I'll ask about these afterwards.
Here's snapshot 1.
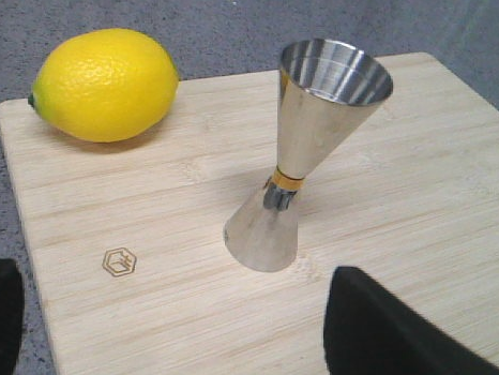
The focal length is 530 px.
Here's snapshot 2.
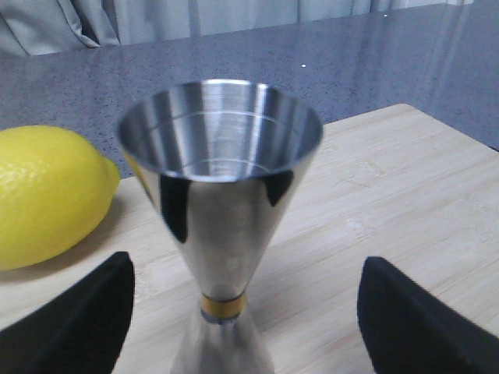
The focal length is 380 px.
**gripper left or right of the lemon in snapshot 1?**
right

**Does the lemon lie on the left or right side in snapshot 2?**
left

